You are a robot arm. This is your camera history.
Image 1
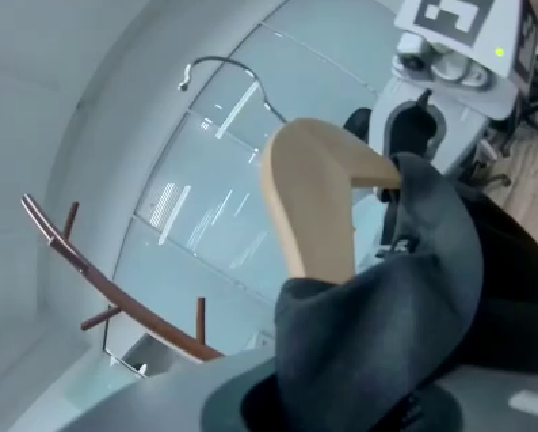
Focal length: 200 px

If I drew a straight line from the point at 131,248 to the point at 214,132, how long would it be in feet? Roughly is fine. About 4 feet.
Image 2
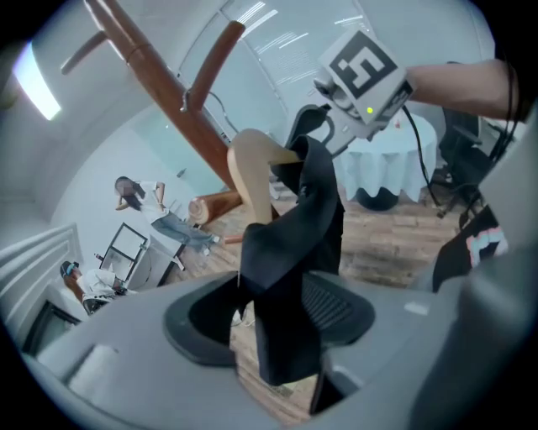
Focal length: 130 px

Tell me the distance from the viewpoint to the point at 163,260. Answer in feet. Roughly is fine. About 6 feet.
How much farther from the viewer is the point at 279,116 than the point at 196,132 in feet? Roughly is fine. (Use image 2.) About 4 feet.
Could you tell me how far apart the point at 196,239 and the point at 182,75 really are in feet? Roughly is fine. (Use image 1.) About 5 feet.
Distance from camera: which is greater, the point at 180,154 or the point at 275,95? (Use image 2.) The point at 180,154.
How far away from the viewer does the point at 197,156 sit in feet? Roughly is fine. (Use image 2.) About 8 feet.
